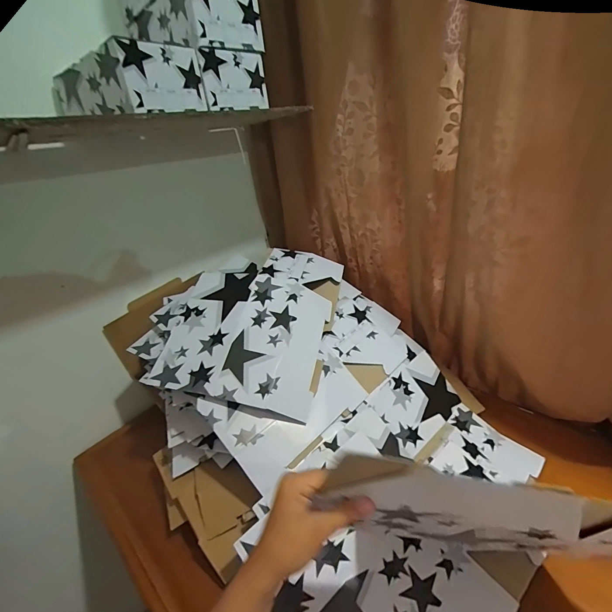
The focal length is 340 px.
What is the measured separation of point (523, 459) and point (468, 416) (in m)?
0.123

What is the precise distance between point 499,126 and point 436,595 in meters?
0.711

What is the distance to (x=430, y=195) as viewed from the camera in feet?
2.347

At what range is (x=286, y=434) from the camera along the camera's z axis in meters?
0.609

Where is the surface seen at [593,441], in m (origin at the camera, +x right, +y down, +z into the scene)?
(0.607, 0.286, 0.721)

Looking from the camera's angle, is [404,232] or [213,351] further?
[404,232]

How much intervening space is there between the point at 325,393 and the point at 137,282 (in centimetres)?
56.0

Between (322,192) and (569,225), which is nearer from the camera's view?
(569,225)

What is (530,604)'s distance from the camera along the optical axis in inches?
19.33

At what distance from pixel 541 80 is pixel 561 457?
0.684m

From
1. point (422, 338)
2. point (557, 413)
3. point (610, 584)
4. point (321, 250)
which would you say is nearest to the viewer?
point (610, 584)

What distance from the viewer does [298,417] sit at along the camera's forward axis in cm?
61.9

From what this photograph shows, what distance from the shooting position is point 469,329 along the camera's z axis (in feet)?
2.583

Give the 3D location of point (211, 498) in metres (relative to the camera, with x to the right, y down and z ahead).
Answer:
(-0.169, 0.346, 0.614)

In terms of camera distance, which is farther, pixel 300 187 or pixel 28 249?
pixel 300 187

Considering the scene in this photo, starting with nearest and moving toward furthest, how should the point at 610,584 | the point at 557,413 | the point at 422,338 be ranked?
the point at 610,584 → the point at 557,413 → the point at 422,338

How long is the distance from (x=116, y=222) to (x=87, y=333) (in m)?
0.294

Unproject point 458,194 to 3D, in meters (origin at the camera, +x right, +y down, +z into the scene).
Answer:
(0.291, -0.212, 0.652)

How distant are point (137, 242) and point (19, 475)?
23.70 inches

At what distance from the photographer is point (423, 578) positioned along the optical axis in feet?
1.708

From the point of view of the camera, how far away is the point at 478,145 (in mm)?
568

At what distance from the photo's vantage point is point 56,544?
0.926 metres

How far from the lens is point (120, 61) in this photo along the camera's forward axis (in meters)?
0.491
